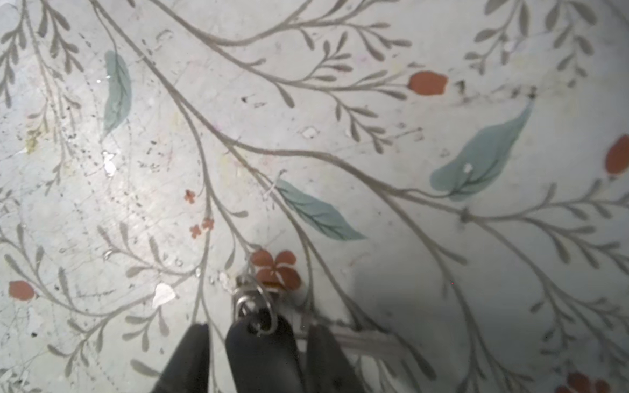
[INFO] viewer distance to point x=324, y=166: 10.9 cm
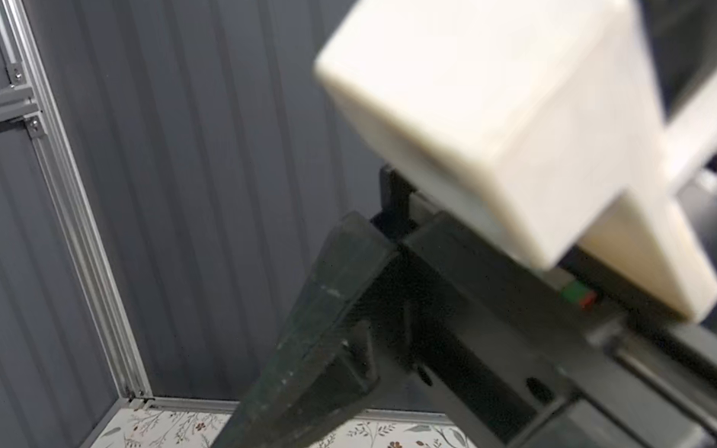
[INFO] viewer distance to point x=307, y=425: 15.0 cm
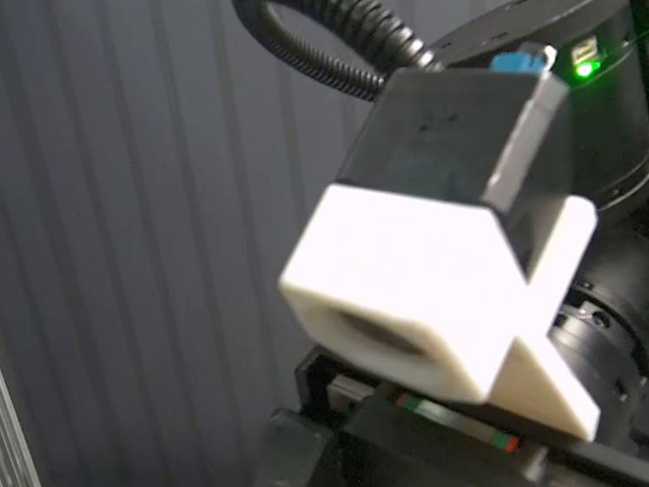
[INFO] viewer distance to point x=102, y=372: 69.8 cm
